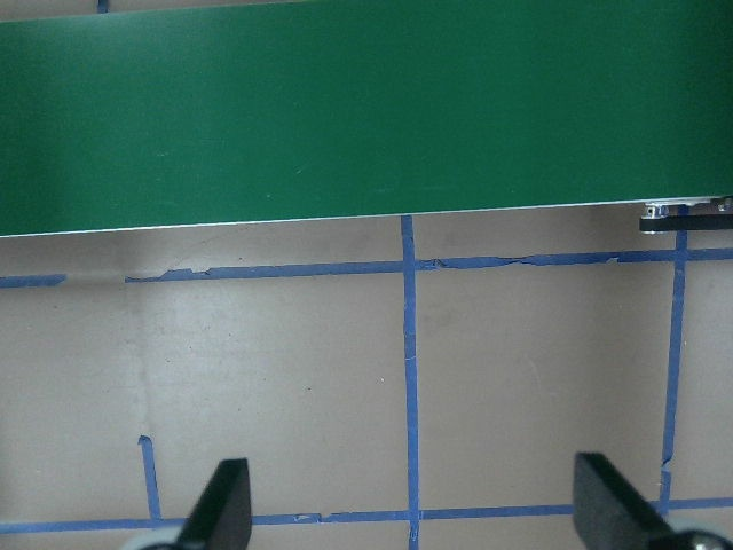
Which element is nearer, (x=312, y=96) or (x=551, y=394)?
(x=312, y=96)

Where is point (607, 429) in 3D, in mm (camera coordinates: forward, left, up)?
(489, -219, -141)

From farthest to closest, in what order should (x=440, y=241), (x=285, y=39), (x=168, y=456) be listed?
(x=168, y=456) → (x=440, y=241) → (x=285, y=39)

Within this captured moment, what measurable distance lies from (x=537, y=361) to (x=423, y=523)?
188 mm

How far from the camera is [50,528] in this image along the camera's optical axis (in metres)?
0.51

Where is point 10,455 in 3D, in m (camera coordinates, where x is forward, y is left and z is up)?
(0.493, 0.334, -0.168)

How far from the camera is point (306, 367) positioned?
479mm

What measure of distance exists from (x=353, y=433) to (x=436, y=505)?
0.11 meters

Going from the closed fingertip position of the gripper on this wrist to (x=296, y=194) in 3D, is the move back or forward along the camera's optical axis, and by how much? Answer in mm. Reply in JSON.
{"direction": "forward", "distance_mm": 222}

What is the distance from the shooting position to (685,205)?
402 mm

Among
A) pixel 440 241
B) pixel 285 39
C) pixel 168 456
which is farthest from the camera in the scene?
pixel 168 456

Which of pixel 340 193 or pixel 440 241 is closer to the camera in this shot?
pixel 340 193

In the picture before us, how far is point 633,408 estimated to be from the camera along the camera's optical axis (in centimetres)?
48.5

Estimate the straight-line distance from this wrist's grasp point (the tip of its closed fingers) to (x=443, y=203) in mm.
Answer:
251

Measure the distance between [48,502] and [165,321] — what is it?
0.21 meters

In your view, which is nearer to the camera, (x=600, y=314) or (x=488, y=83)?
(x=488, y=83)

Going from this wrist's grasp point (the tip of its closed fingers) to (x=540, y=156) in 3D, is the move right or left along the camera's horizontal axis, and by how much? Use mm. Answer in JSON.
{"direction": "right", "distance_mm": 110}

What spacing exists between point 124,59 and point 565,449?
48.7cm

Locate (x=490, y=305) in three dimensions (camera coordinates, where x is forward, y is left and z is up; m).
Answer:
(0.470, -0.107, -0.027)

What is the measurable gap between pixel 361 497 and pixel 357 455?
0.04 meters

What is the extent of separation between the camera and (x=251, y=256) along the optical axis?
0.46 m

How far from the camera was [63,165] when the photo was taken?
1.253 feet

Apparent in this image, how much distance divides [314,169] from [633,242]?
11.17 inches

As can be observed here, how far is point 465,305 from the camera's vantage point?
1.541 feet

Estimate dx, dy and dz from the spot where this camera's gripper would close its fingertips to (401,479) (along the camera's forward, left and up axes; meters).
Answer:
(0.337, -0.019, -0.133)

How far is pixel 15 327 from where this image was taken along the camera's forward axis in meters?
0.47

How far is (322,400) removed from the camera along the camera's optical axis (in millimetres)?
484
